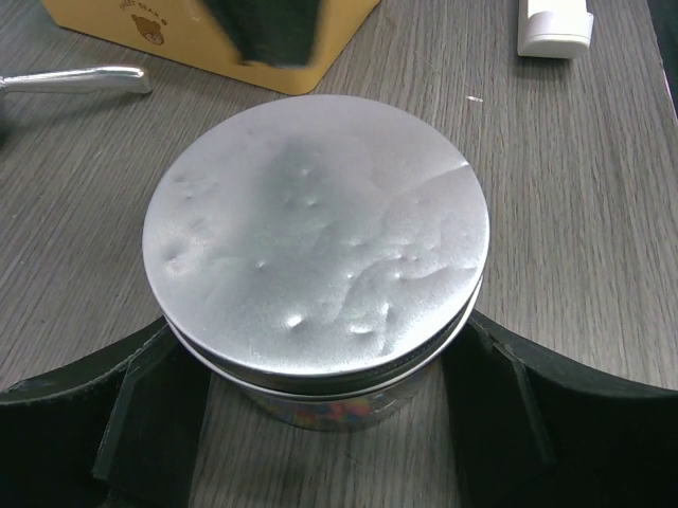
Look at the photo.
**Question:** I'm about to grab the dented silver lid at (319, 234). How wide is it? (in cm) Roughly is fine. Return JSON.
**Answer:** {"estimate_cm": 8}

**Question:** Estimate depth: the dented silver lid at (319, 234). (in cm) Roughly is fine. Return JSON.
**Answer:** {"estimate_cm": 9}

